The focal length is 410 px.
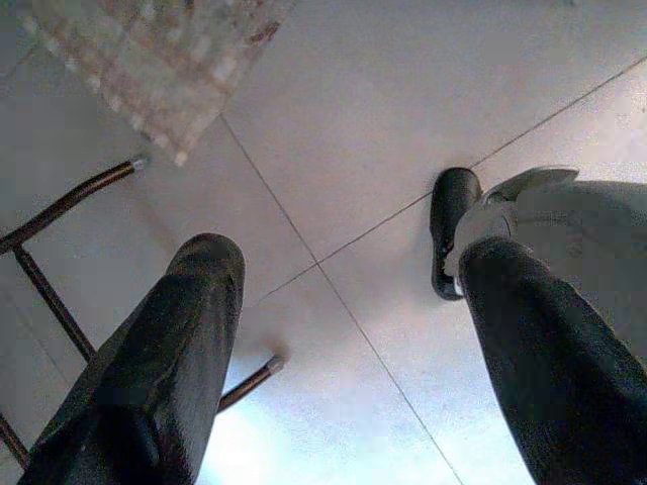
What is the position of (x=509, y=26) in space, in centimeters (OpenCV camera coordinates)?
(23.6, -28.0, 52.8)

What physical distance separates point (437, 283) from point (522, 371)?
0.532 m

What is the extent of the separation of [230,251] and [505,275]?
60mm

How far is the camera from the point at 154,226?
2.239 feet

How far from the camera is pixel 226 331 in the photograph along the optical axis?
88 millimetres

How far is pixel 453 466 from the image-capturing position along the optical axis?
2.132ft

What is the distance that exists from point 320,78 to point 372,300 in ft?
1.106

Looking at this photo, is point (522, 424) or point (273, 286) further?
point (273, 286)

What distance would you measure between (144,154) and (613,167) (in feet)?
2.267

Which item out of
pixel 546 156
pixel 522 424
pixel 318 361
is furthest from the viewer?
pixel 318 361

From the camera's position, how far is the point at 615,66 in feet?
1.687

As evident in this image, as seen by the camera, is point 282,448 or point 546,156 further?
point 282,448

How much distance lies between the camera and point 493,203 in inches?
12.10

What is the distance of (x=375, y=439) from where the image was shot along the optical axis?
668mm

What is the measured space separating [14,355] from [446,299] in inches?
32.81

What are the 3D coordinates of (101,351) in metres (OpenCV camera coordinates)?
(-0.034, 0.016, 0.061)

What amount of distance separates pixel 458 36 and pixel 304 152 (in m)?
0.260

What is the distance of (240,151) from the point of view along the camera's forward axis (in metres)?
0.632

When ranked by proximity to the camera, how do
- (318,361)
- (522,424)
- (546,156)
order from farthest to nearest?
(318,361), (546,156), (522,424)

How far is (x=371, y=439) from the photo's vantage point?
0.670 m

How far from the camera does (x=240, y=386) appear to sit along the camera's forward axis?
634 millimetres

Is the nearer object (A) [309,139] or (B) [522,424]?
(B) [522,424]

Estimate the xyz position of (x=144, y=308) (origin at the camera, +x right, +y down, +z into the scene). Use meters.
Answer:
(-0.031, 0.011, 0.068)
